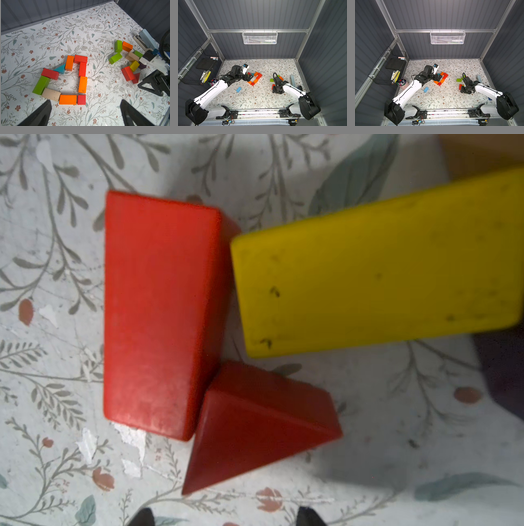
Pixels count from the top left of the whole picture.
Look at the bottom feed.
- What's the sideways correction so the jaws line up with the yellow brick at pixel x=382, y=263 in mm?
= right 33
- Looking at the image, is the red brick at pixel x=160, y=312 situated on the gripper's left or right?
= left
- Quick one: in the hand's frame, is the yellow brick at pixel x=382, y=263 up or down from the tool line, and how far in mm?
= up 81
